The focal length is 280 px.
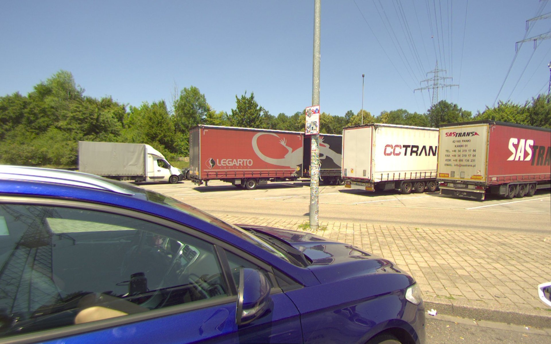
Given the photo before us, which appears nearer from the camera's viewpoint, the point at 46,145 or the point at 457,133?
the point at 457,133

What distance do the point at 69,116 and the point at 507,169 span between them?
45255 mm

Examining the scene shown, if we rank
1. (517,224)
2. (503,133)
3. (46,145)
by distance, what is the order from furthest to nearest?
(46,145) → (503,133) → (517,224)

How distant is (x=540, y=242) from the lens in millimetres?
5572

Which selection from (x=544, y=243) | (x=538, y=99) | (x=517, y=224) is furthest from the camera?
(x=538, y=99)

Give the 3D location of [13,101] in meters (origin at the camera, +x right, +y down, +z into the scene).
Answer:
(-36.23, -9.56, 38.68)

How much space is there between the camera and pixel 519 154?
1618 cm

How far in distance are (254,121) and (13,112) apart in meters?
32.3

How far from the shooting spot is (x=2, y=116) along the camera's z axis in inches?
1460

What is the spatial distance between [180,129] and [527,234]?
44986 millimetres

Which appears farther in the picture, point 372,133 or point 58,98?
point 58,98

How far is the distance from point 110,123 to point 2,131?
41.6 ft

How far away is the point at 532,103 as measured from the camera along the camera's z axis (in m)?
35.9

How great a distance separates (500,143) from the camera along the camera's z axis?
15.0m

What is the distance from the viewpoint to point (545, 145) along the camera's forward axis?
17.7 metres

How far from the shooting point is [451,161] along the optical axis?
616 inches

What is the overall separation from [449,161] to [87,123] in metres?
39.6

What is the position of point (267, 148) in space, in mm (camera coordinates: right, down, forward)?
(-685, -1702, 19678)

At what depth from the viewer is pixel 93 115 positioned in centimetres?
3576

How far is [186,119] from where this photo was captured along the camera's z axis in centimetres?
4149

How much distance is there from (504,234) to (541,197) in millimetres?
13478

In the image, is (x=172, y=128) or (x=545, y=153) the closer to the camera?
(x=545, y=153)

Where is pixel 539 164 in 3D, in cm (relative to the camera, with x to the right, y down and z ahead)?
(1635, -60, 1761)
